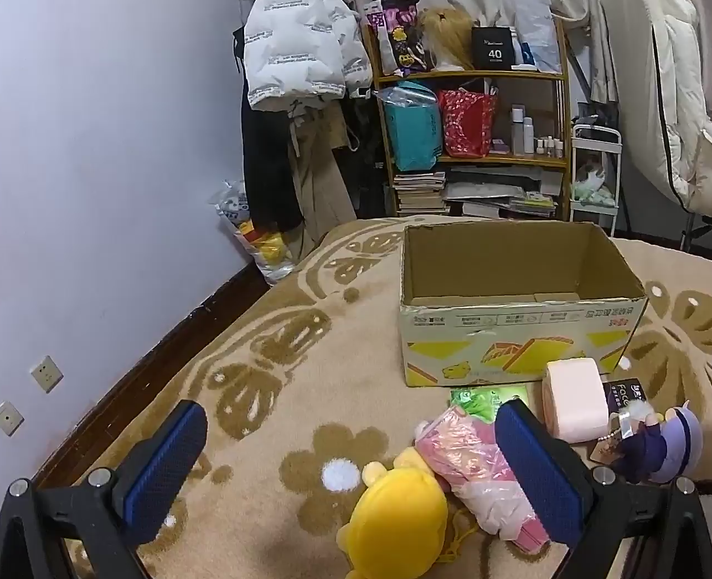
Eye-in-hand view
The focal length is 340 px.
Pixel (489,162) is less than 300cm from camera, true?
Yes
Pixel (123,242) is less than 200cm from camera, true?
Yes
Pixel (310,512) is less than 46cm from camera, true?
Yes
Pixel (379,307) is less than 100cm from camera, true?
Yes
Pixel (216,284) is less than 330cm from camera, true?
Yes
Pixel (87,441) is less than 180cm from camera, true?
Yes
